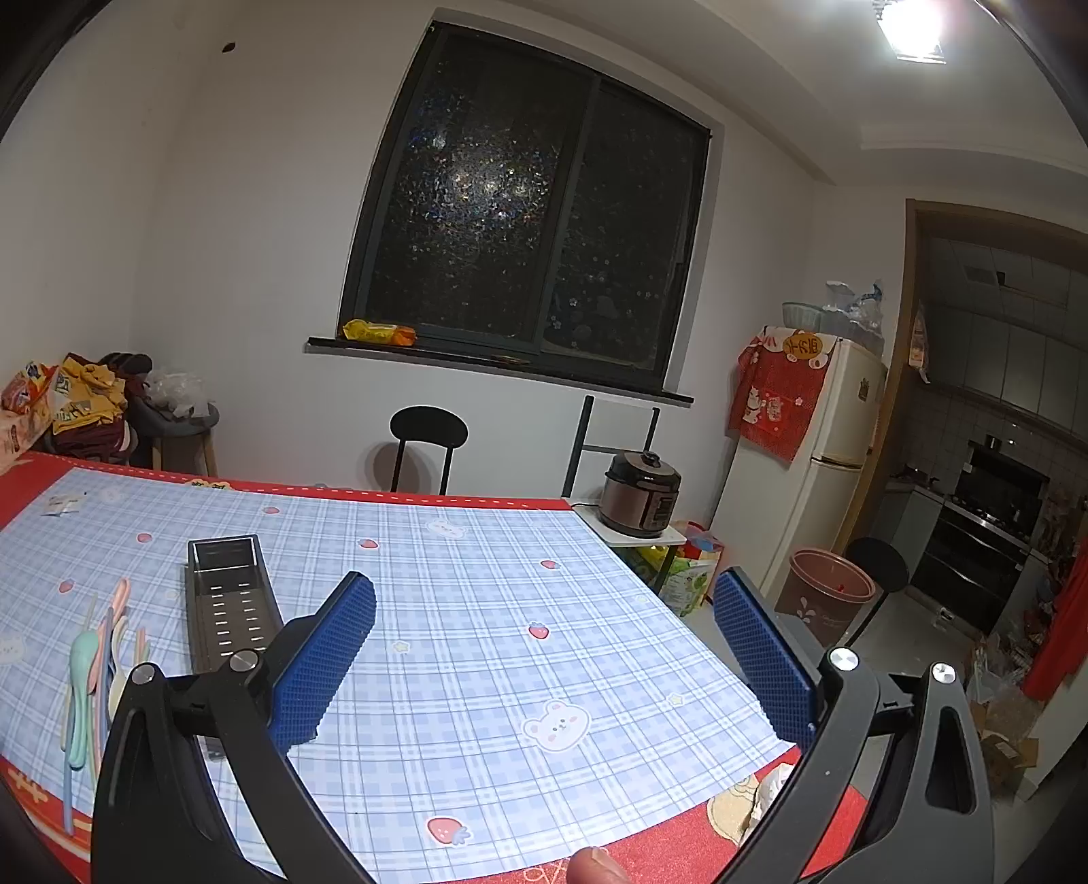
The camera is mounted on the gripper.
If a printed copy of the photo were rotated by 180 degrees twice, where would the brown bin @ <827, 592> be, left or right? right
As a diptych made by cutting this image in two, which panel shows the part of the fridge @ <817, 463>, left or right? right
